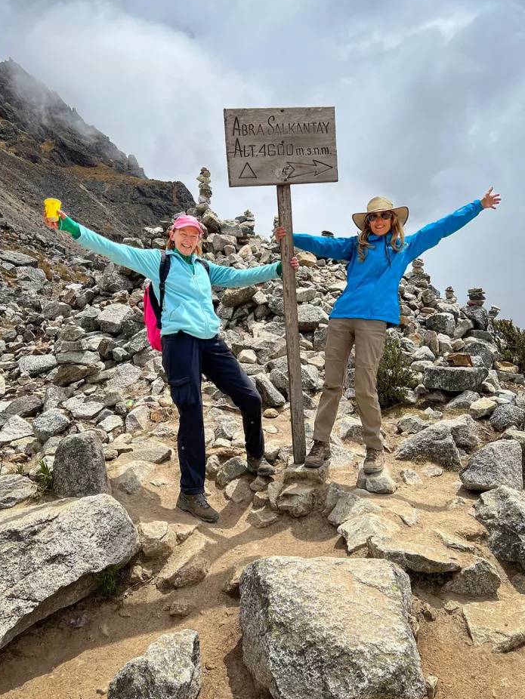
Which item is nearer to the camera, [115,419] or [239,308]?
[115,419]

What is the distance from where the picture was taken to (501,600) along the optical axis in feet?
12.1

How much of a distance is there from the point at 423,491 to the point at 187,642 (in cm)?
310

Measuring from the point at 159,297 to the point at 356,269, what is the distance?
2.15 meters

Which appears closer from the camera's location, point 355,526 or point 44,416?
point 355,526

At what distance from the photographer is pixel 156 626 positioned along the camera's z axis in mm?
3806

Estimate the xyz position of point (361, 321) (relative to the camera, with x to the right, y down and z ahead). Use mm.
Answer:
(1068, -309, 5104)

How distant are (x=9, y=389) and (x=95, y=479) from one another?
6.52 metres

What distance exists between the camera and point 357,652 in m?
2.80

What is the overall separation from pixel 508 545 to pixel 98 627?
3.43 meters

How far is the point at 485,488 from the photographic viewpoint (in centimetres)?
499

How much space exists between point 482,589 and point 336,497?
1.54 metres

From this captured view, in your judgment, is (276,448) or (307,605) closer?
(307,605)

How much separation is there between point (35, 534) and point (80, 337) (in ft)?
26.6

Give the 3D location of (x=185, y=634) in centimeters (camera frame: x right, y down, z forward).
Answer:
(-52, 193, 324)

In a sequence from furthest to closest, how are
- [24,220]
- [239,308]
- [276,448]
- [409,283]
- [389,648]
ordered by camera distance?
[24,220]
[409,283]
[239,308]
[276,448]
[389,648]

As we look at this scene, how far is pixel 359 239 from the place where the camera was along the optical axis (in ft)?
16.9

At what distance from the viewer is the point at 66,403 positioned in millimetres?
8804

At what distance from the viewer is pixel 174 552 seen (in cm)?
446

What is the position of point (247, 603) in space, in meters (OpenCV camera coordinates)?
(-0.11, 1.80, 3.39)

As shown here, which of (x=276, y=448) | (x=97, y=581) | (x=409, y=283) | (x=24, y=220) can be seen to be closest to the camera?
(x=97, y=581)

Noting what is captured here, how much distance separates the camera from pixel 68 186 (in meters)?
78.7

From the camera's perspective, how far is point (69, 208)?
73.6 m
